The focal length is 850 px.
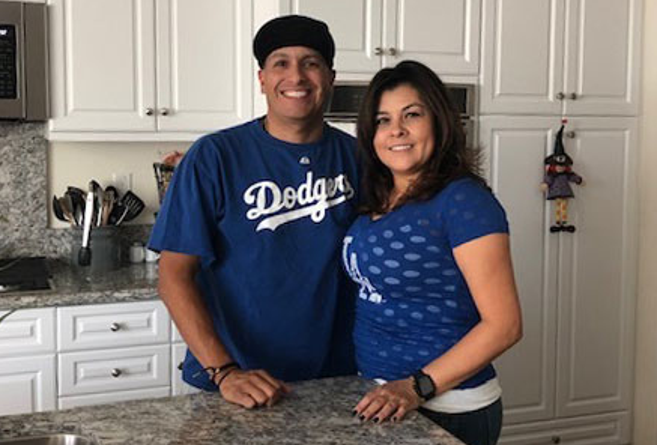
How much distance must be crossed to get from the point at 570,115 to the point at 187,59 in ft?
5.14

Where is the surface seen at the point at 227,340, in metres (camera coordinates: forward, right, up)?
(1.88, -0.22, -0.26)

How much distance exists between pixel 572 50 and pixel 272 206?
209cm

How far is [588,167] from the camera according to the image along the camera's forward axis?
11.6 ft

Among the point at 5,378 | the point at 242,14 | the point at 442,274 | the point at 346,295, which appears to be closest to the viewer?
the point at 442,274

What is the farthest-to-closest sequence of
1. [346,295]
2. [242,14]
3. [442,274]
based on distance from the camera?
1. [242,14]
2. [346,295]
3. [442,274]

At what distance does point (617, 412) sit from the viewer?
374cm

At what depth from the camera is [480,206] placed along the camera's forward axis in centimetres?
156

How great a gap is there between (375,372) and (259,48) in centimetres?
76

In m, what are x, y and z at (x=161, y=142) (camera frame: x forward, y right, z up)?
(3.41, -0.67, 0.32)

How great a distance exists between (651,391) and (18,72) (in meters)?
2.85

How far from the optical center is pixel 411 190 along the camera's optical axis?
1.66m

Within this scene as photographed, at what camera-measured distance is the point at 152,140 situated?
3.19 m

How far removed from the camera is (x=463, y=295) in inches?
63.5

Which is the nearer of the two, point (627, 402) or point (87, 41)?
point (87, 41)

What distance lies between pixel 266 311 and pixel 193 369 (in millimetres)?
271

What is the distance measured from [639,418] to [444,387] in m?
2.52

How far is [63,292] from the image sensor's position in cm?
278

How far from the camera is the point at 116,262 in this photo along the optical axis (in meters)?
3.26

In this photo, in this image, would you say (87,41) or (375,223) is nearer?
(375,223)

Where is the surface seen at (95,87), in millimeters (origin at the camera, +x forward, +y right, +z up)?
(3049, -845, 488)

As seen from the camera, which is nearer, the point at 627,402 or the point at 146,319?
the point at 146,319

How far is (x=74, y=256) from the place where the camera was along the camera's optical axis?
337 cm
